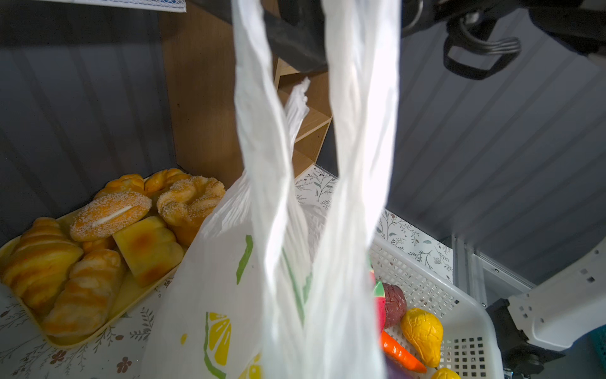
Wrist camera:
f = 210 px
Seen from the camera, point (148, 108) lies at a depth of 17.0 inches.
The camera is separated from point (159, 98) by 17.4 inches.
Point (159, 98) and point (205, 150) are 5.1 inches apart.
Seen from the camera, point (205, 150) lies at a depth of 18.6 inches.
Seen from the camera, point (199, 145) lies at a depth of 18.8 inches.
